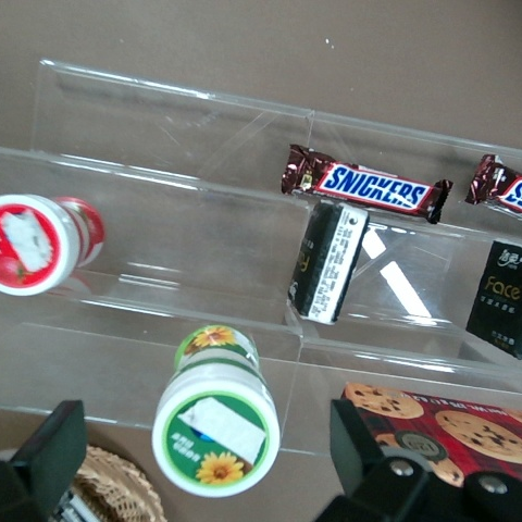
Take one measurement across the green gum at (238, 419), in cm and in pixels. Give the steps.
Real span ≈ 5.3 cm
Opposite edges: (163, 393), (280, 434)
Span in pixels = sqrt((280 - 163)^2 + (434 - 393)^2) = 124 px
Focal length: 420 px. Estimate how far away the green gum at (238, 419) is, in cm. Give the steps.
Depth = focal length * real span / span in pixels = 420 * 5.3 / 124 = 18.0 cm
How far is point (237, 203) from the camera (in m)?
0.393
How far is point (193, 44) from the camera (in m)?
0.373
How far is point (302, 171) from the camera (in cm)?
35.4
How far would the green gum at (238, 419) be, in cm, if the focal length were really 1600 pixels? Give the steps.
Depth = focal length * real span / span in pixels = 1600 * 5.3 / 124 = 68.4 cm
